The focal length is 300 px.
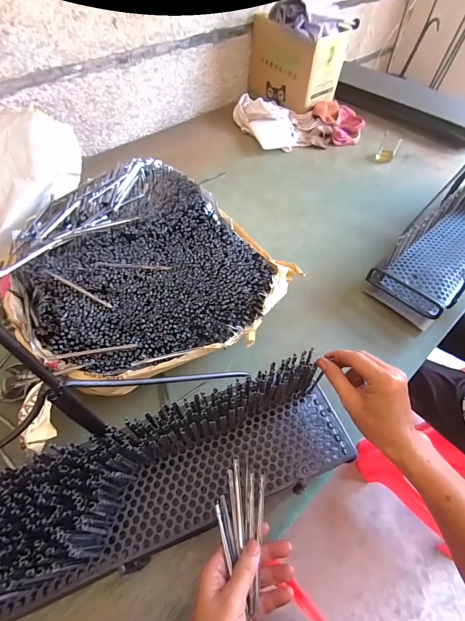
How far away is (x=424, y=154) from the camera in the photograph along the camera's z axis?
103.8cm

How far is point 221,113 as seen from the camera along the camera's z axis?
3.762ft

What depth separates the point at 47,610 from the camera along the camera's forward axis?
0.37 metres

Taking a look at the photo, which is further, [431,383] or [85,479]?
[431,383]

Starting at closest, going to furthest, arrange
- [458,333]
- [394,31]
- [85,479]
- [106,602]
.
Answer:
[85,479] < [106,602] < [458,333] < [394,31]

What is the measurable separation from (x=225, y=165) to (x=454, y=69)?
128.1 cm

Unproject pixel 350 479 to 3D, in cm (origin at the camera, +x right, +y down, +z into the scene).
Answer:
(38.1, 54.7, 97.1)

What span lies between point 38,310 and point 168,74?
0.92m

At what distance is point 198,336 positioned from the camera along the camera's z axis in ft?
1.65

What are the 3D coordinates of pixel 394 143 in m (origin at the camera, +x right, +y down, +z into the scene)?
(0.520, -0.534, 0.963)

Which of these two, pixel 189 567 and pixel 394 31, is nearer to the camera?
pixel 189 567

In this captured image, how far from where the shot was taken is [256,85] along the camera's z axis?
117.3 cm

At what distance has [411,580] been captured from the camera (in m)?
0.85

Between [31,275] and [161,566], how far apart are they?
478 millimetres

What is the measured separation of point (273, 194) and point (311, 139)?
0.35 meters

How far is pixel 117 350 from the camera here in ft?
1.50

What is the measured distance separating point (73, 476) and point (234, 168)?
35.48 inches

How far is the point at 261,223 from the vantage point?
788mm

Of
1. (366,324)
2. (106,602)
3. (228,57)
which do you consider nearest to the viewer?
(106,602)

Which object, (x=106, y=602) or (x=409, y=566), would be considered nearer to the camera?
(x=106, y=602)

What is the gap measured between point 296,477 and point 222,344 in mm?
208

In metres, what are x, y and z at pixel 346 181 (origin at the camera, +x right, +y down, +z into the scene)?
(0.334, -0.377, 0.879)

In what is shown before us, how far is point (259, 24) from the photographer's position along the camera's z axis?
105.1 centimetres
